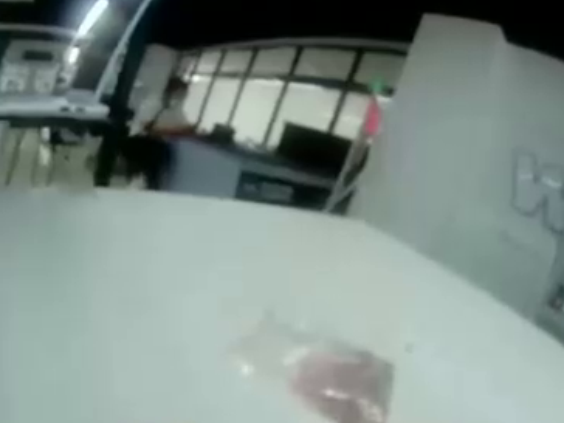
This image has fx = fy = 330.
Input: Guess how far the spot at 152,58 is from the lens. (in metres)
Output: approximately 4.938 metres
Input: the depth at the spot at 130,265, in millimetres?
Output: approximately 295 millimetres
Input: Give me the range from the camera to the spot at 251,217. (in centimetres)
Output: approximately 62.7 centimetres
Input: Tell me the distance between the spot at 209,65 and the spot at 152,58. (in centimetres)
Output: approximately 101.9 centimetres
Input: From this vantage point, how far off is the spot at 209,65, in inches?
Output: approximately 208.3 inches
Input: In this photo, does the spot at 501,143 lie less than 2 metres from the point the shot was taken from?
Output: no
